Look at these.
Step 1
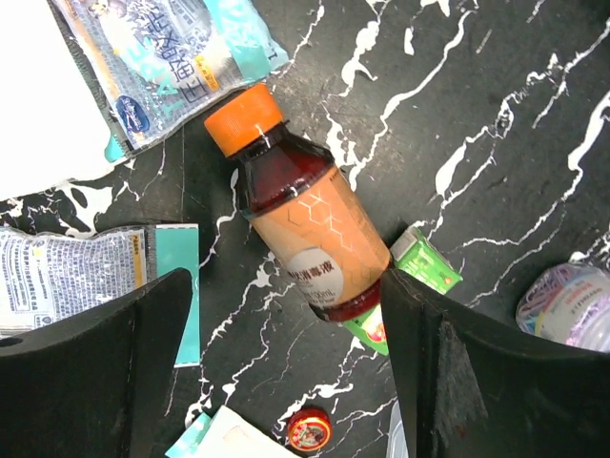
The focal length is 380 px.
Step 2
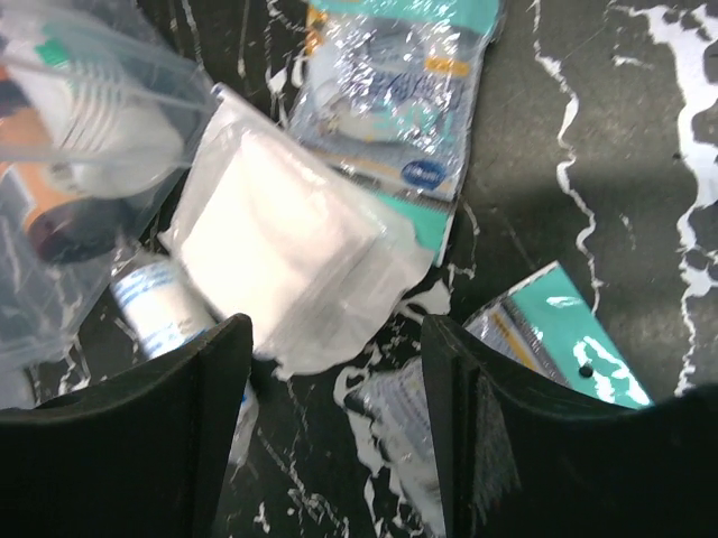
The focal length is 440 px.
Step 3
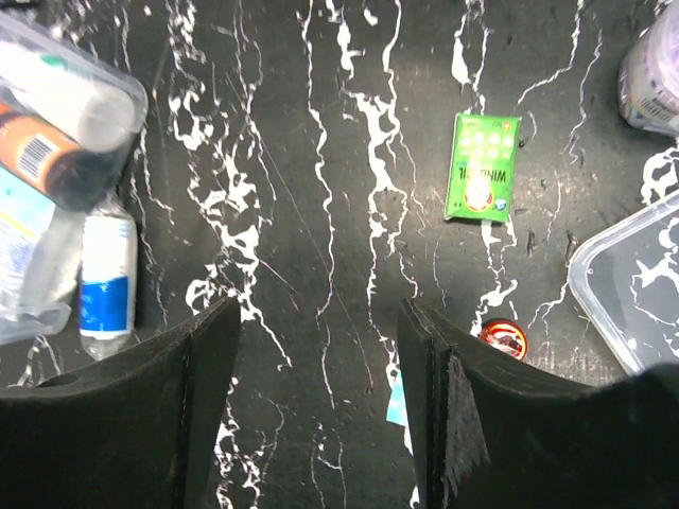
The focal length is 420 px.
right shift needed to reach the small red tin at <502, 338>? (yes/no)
Yes.
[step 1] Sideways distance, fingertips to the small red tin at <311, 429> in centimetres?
right by 1
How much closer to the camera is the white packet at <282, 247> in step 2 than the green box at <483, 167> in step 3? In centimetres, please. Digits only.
5
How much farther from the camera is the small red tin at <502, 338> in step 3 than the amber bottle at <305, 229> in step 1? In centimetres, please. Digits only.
9
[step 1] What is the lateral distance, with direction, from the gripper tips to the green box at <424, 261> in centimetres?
right by 6
